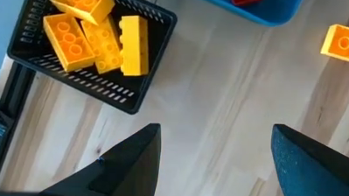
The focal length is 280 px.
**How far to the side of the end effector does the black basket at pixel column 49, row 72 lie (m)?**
Left 0.165 m

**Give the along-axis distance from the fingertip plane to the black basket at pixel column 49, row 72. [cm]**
18.9 cm

